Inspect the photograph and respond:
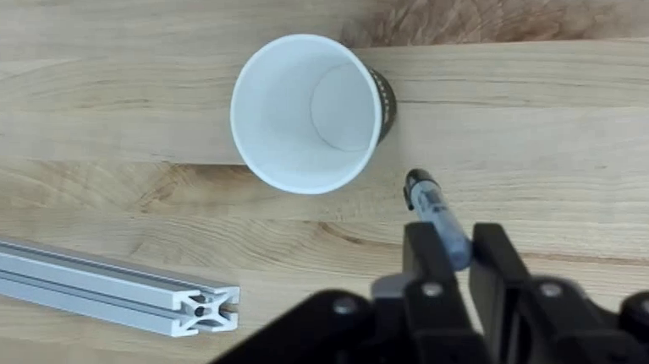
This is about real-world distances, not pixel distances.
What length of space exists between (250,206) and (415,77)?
6.41 inches

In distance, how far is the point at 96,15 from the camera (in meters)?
0.505

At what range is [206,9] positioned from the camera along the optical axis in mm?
473

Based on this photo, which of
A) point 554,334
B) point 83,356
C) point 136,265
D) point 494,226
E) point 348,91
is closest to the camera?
point 554,334

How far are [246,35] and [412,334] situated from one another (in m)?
0.391

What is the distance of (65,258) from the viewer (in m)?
0.539

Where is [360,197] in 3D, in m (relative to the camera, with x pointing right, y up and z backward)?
(0.027, -0.011, -0.459)

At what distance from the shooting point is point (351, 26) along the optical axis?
0.439 m

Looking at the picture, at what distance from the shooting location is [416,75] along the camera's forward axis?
1.411 ft

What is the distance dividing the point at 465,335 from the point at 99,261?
47.9cm

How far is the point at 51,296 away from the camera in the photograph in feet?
1.704

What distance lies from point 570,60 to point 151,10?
0.310m

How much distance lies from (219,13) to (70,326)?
0.315 metres

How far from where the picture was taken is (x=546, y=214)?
0.418m

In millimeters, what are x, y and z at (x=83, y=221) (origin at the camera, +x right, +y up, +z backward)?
(-208, -35, -543)

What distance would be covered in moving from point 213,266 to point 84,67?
0.635 ft

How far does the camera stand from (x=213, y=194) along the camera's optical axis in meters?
0.498

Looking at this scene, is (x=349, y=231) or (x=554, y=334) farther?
(x=349, y=231)

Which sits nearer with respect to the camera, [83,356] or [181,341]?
[181,341]

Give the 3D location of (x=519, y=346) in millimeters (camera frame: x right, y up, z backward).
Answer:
(43, -36, -134)

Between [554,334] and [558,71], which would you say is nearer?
[554,334]

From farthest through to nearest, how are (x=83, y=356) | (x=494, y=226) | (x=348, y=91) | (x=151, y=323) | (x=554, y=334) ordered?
(x=83, y=356) → (x=151, y=323) → (x=348, y=91) → (x=494, y=226) → (x=554, y=334)

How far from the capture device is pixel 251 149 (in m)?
0.367
